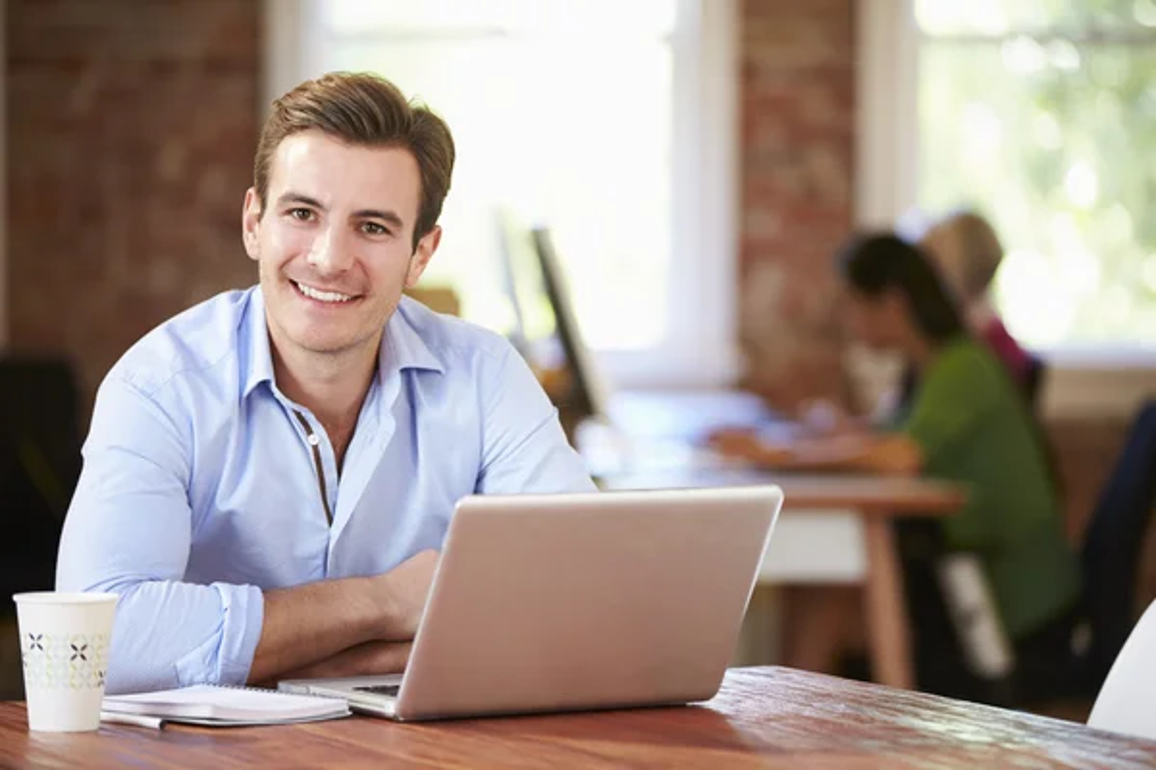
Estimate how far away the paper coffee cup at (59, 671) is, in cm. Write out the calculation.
Edge pixels: (63, 592), (63, 733)
Actual size ~ 10.8 cm
Size in the image = 733 - 592 = 141 px
Focal length ~ 3500 px
Distance from the camera = focal length * actual size / size in the image = 3500 * 10.8 / 141 = 268.1 cm
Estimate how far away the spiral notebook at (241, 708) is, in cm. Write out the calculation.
Edge pixels: (101, 705), (348, 705)
Actual size ~ 19.7 cm
Size in the image = 348 - 101 = 247 px
Distance from the camera = focal length * actual size / size in the image = 3500 * 19.7 / 247 = 279.1 cm
